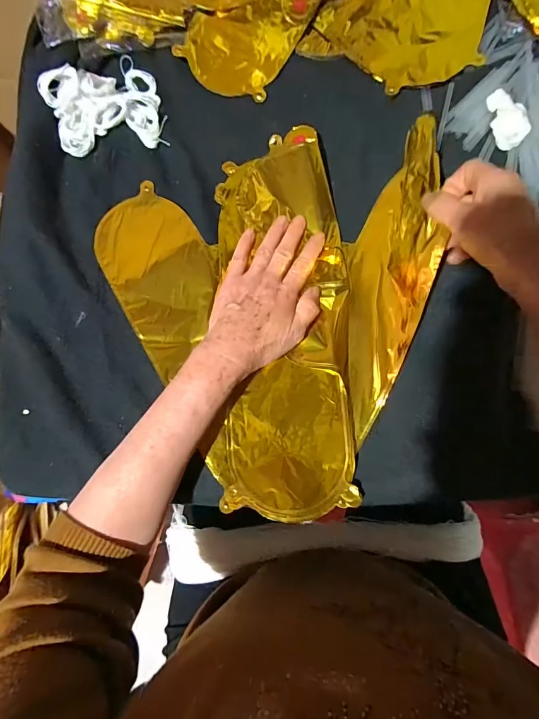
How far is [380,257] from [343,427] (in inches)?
7.10

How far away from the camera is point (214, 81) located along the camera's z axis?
1.488 feet

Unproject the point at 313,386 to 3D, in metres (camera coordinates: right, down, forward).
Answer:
(0.046, 0.028, 0.395)

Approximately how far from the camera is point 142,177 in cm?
44.4

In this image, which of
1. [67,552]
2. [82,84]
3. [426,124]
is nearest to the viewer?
[67,552]

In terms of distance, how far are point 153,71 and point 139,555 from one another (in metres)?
0.531

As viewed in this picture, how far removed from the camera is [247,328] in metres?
0.369

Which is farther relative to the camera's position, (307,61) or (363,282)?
(307,61)

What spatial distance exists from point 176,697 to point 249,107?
1.785 ft

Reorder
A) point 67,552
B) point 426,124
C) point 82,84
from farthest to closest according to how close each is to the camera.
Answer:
point 82,84
point 426,124
point 67,552

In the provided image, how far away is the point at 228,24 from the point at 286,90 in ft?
0.343

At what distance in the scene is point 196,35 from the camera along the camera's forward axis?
454mm

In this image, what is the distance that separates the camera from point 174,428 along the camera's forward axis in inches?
13.17

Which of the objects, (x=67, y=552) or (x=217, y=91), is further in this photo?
(x=217, y=91)

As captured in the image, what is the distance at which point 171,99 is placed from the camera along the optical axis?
17.81 inches

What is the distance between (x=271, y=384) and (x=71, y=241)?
275 millimetres

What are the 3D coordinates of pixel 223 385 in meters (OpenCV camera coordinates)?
(-0.042, 0.024, 0.348)

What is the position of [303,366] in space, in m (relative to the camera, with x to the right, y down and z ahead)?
(0.035, 0.008, 0.401)

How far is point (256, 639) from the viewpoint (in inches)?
9.57

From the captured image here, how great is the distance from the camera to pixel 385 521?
456 mm

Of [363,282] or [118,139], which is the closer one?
[363,282]

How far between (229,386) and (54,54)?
45.0cm

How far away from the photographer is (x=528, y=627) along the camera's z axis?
0.567 metres
